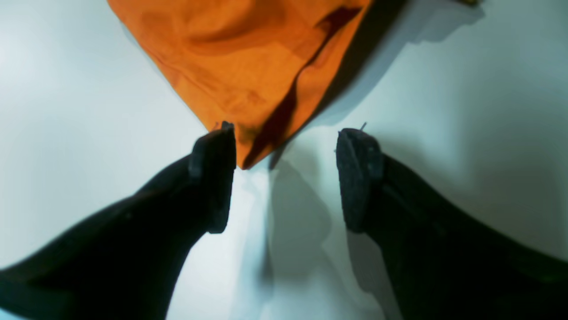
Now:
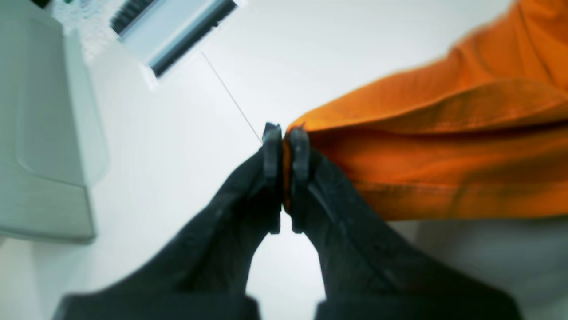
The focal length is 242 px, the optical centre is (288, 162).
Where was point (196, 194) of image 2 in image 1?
out of view
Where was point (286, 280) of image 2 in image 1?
out of view
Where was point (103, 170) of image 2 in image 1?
out of view
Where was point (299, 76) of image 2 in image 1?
out of view
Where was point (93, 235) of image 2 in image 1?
out of view
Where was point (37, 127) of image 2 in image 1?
out of view
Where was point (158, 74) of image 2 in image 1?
out of view
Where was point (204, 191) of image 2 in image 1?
out of view
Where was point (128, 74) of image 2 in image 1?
out of view
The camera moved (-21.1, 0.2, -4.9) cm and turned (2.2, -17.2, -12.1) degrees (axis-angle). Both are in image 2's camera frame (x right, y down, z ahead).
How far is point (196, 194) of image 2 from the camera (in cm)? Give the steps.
Same point in image 1: out of view, so can't triangulate
Depth ≈ 35.7 cm
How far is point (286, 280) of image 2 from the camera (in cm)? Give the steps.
Same point in image 1: out of view, so can't triangulate
Depth ≈ 26.7 cm
